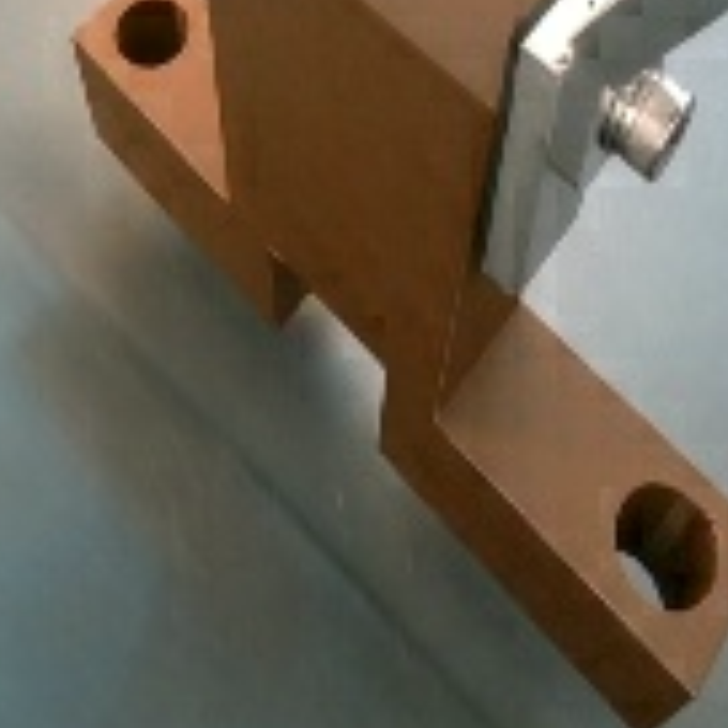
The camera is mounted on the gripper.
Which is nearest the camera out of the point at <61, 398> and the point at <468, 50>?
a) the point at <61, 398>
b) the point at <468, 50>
b
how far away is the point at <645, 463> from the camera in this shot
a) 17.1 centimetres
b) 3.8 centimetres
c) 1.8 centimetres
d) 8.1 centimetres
a
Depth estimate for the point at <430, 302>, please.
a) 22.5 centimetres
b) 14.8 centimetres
b
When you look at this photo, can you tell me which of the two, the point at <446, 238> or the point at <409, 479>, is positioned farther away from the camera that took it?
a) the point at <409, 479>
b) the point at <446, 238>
a
